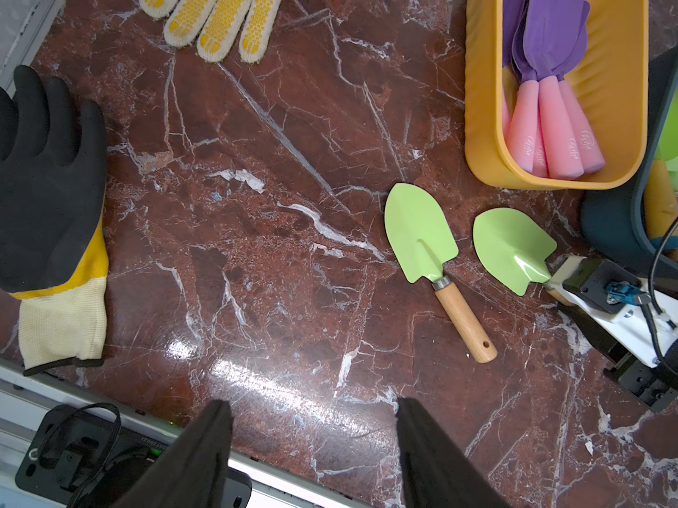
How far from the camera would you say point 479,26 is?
0.30m

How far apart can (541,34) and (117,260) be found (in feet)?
1.60

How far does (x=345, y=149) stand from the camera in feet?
1.00

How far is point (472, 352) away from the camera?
307mm

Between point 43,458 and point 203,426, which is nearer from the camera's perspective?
point 203,426

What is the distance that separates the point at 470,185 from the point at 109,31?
399 millimetres

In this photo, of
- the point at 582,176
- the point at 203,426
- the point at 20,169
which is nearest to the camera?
the point at 203,426

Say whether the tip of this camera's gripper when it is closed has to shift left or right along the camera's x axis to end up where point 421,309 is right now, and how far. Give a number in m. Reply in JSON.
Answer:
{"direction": "right", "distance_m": 0.098}

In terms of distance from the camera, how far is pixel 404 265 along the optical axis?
30.8 centimetres

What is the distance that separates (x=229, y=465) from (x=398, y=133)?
0.37 metres

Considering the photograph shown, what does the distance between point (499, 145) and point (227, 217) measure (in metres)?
0.26

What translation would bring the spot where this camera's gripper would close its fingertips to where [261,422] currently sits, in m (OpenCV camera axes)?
(-0.071, 0.110, 0.188)

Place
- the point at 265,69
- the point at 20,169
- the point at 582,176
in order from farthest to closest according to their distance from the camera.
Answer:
the point at 582,176, the point at 265,69, the point at 20,169

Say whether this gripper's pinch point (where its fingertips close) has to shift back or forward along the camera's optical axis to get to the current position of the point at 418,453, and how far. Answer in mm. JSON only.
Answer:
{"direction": "back", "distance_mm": 17}

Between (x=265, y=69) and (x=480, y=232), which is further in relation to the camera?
(x=480, y=232)

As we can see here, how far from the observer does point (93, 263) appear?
235 mm

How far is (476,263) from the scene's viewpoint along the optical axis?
0.34 metres

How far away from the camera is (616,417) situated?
38.4 cm

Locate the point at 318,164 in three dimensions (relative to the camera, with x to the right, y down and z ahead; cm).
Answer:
(-2.3, -8.9, 29.9)

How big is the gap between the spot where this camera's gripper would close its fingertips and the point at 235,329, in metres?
0.21

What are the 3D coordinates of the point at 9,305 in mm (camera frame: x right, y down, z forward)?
(-300, 44, 231)

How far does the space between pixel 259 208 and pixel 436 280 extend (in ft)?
0.66

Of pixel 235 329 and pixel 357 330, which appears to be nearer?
pixel 235 329

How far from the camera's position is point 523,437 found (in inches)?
13.87

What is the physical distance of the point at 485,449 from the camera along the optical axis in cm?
34.1

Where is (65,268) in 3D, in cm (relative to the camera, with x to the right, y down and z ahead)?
(-23.5, 1.2, 22.3)

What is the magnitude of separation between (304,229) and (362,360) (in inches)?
5.67
